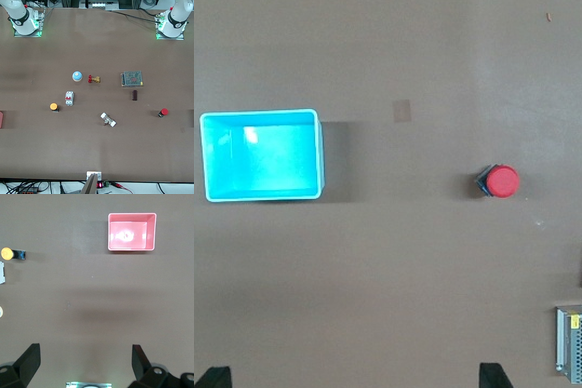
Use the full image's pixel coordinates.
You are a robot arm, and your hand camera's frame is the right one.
Should you shift left or right to be lined up with the button at 500,181?
=> right
Up-down offset from the TCP line to the button at 500,181, per the wrist camera in inches?
=> 2.9 up
gripper pushed 7 in where it points... still short of the button at 500,181?
=> Yes.
